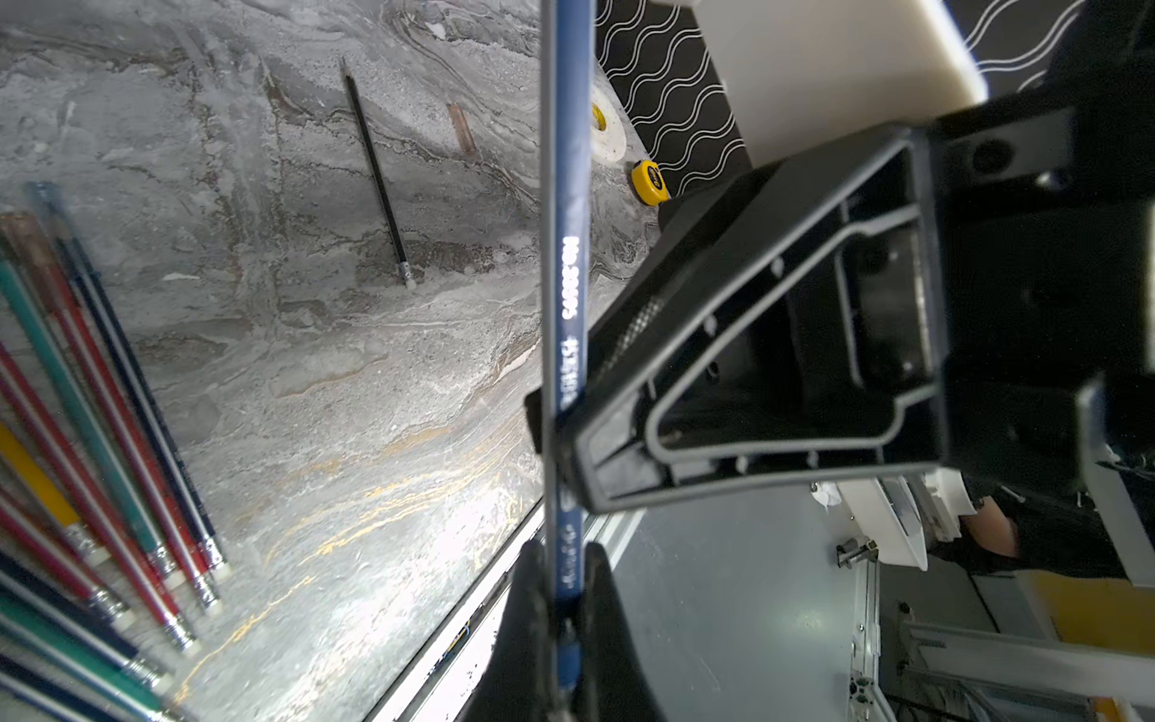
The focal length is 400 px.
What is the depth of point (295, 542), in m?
0.216
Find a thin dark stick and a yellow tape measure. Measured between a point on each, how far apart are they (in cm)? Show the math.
Thin dark stick: pixel (351, 83), depth: about 31.8 cm
Yellow tape measure: pixel (651, 189), depth: about 55.6 cm
Gap across the image: about 28.7 cm
Depth gap = 55.6 - 31.8 = 23.8 cm
Straight-line distance = sqrt(gap across the image^2 + depth gap^2) = sqrt(28.7^2 + 23.8^2) = 37.3 cm
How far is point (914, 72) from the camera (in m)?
0.086
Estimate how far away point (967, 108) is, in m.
0.079
